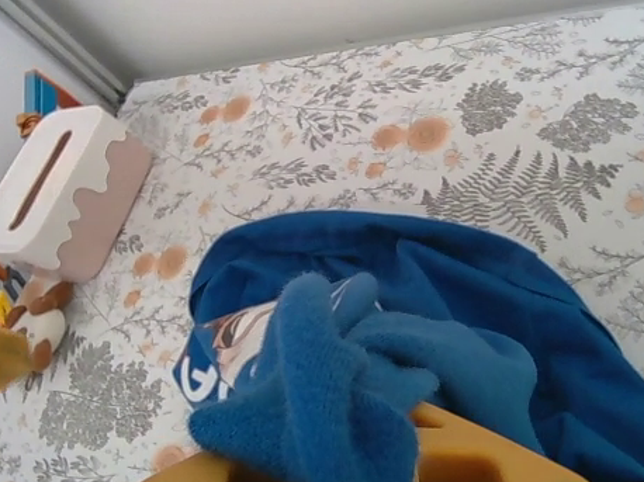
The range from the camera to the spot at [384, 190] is 19.6 inches.
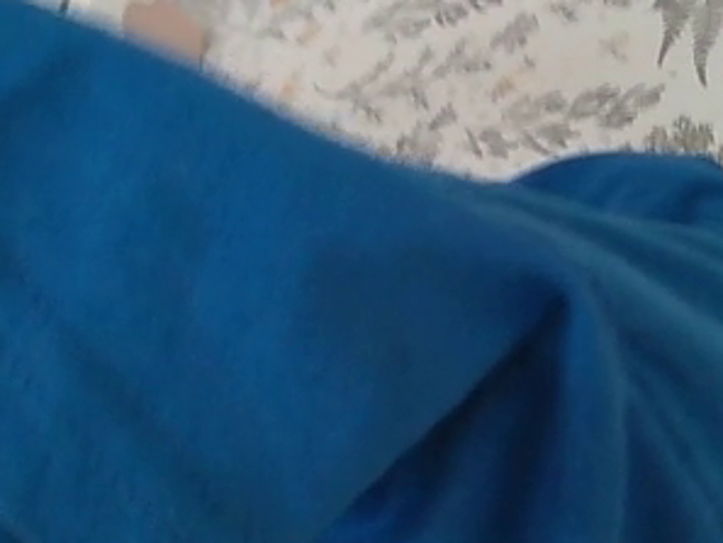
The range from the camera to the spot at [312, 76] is 23.5 inches.
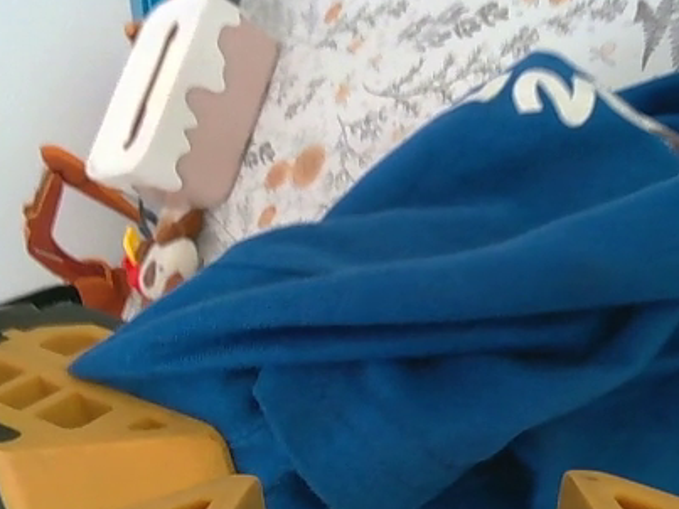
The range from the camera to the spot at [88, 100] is 29.4 inches.
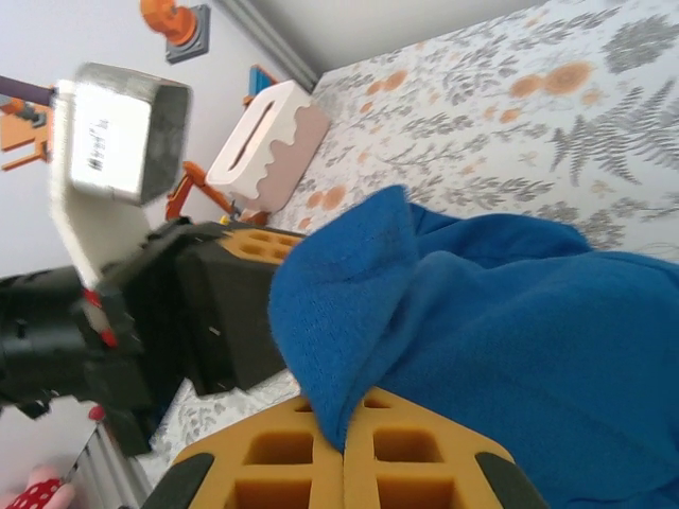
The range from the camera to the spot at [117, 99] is 5.3 inches.
